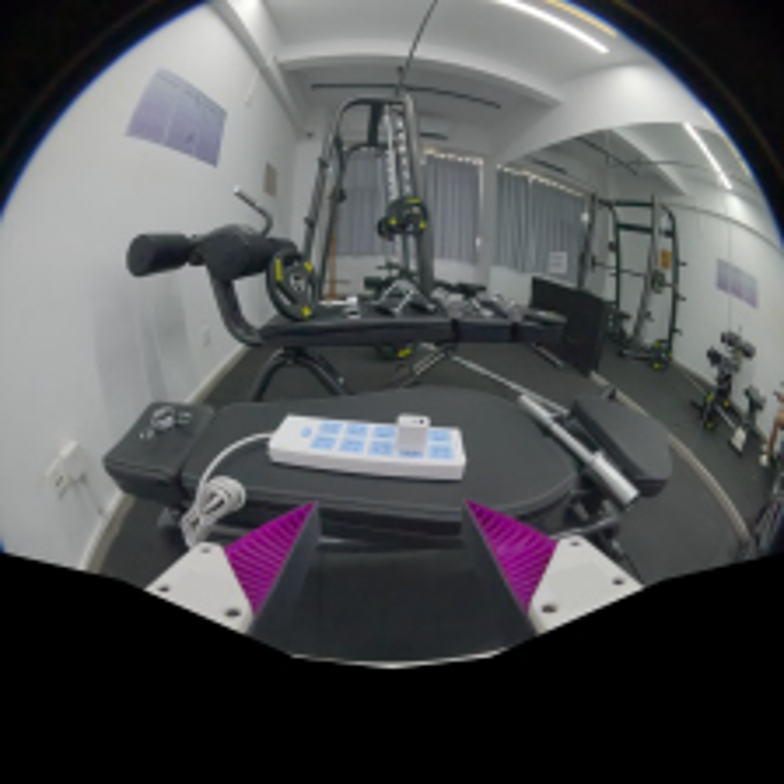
(1) What is the length of the white power strip at <306, 442> at its widest or tallest, whichever is longer?
a. 290 mm
b. 156 mm
c. 1007 mm
d. 541 mm
Solution: a. 290 mm
(2) distance camera the white power strip at <306, 442>
a. 3607 mm
b. 454 mm
c. 906 mm
d. 1808 mm
Solution: b. 454 mm
